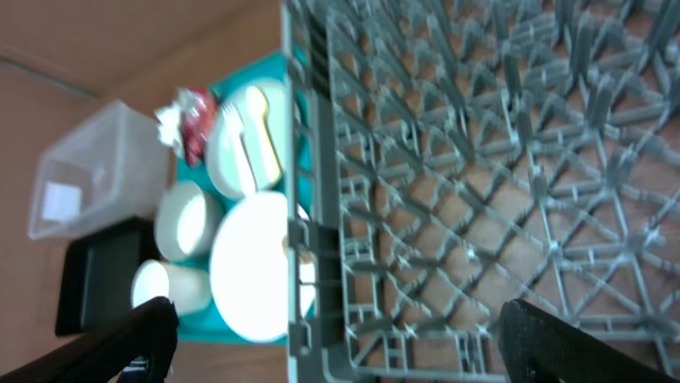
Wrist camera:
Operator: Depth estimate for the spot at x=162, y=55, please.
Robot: Approximately 29.8 in.
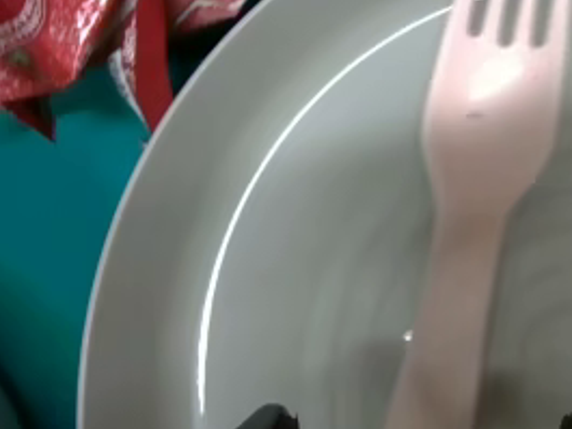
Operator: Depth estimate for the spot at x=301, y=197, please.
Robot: Approximately 5.7 in.
